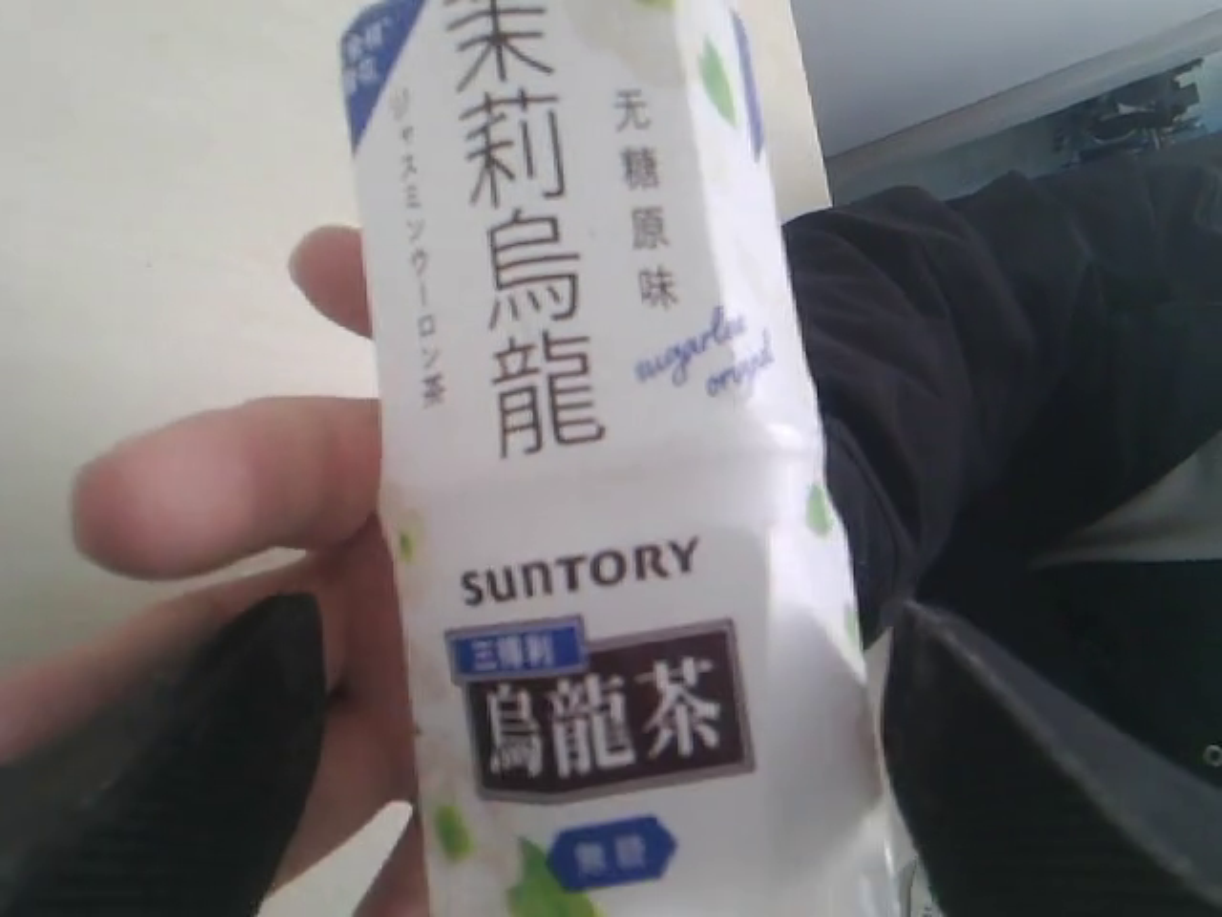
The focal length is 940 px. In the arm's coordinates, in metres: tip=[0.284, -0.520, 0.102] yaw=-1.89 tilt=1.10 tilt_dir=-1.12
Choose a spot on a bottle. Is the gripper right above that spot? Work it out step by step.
Bottle: at (611, 495)
Spot straight below the gripper: (619, 666)
Error right in the picture ≈ -0.028 m
Error up in the picture ≈ 0.015 m
Picture right, in the arm's axes = (cos(yaw), sin(yaw)) = (cos(-1.89), sin(-1.89)) = (-0.314, -0.949)
Picture up, in the arm's axes = (-sin(yaw), cos(yaw)) = (0.949, -0.314)
Move = error right * picture right + error up * picture up = -0.028 * (-0.314, -0.949) + 0.015 * (0.949, -0.314) = (0.023, 0.022) m
Target = tip + move = (0.284, -0.520) + (0.023, 0.022) = (0.307, -0.498) m
Distance to move = sqrt(0.023^2 + 0.022^2) = 0.032 m
Lined up (within 0.02 m)? 0.032 >= 0.02, so no
